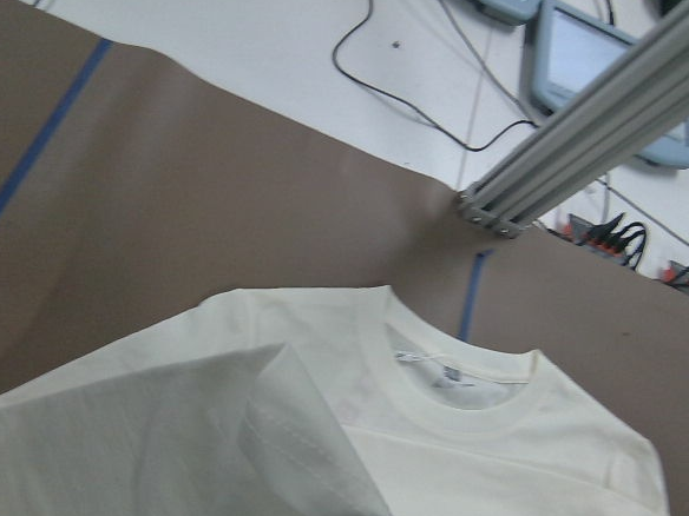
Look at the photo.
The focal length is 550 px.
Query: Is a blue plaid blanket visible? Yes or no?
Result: No.
Query: Give a pixel on an aluminium post, and its distance along the optical axis in meters.
Result: (x=597, y=137), 0.401 meters
Query: What's the camera's distance to the spot at pixel (x=573, y=490) (meters)? Number only.
Result: 0.481
